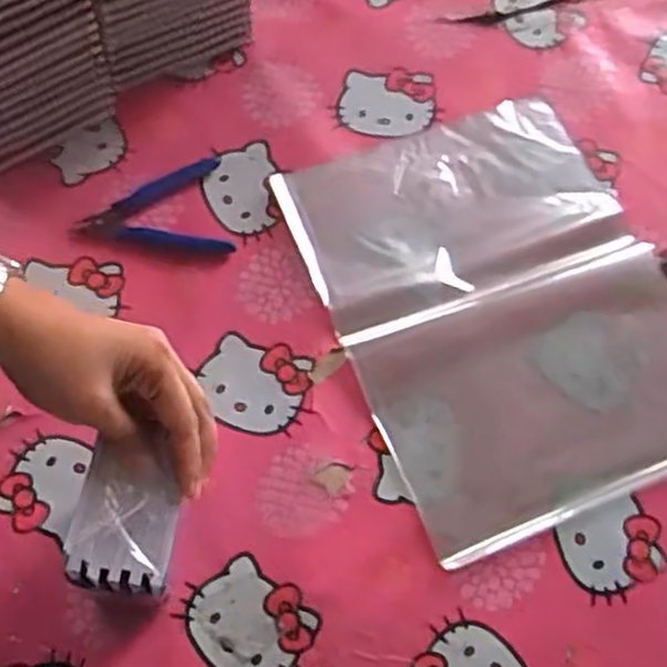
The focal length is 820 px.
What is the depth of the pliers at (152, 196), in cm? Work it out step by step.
Opposite edges: (76, 227), (234, 250)
Real span across the view ≈ 13.0 cm
Span in the image = √((234 − 76)² + (250 − 227)²) = 160 px
Depth = focal length × real span / span in the image = 820 × 13.0 / 160 = 66.6 cm
